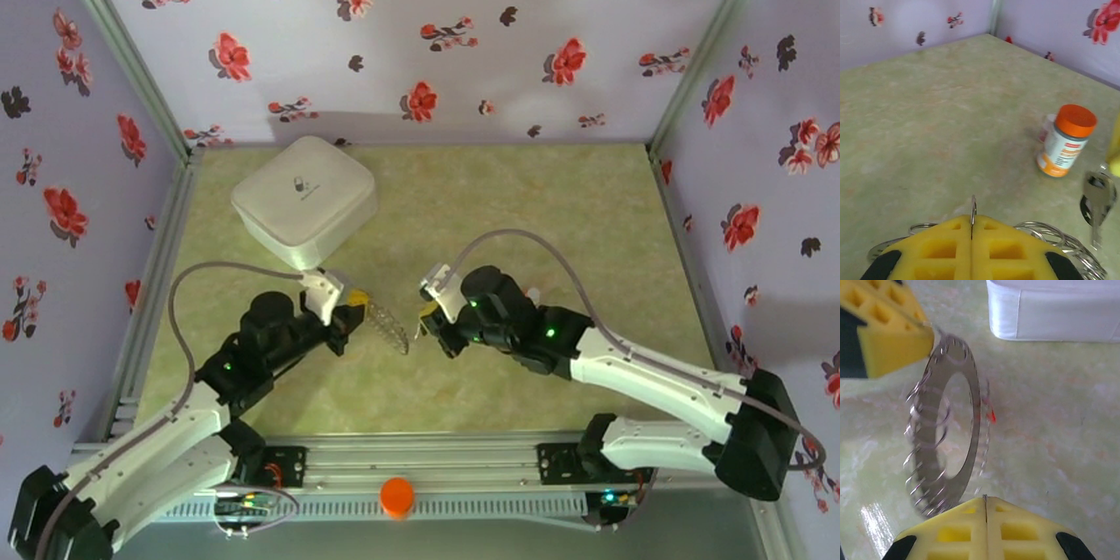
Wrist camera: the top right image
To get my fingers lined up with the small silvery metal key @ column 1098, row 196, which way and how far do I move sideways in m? Right 0.084 m.
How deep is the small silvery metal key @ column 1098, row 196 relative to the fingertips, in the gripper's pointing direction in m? Approximately 0.048 m.
